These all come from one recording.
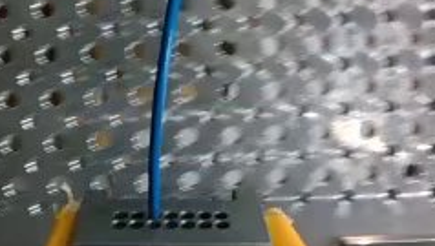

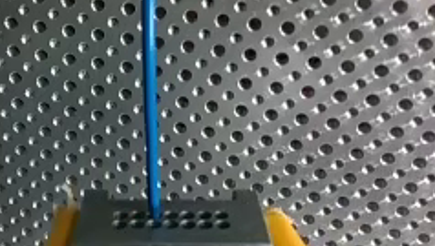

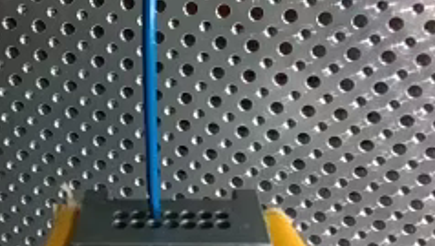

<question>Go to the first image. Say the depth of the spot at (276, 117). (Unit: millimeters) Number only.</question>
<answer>251</answer>
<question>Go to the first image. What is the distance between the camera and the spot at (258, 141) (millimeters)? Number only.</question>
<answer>251</answer>
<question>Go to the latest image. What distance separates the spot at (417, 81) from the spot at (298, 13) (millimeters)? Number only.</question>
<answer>84</answer>
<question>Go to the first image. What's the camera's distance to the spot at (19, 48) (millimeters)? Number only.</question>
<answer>239</answer>
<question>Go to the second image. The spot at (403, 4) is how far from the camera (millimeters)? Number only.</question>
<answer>336</answer>
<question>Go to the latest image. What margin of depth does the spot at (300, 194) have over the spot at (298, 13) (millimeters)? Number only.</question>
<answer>53</answer>
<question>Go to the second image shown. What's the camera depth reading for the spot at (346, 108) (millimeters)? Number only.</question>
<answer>367</answer>
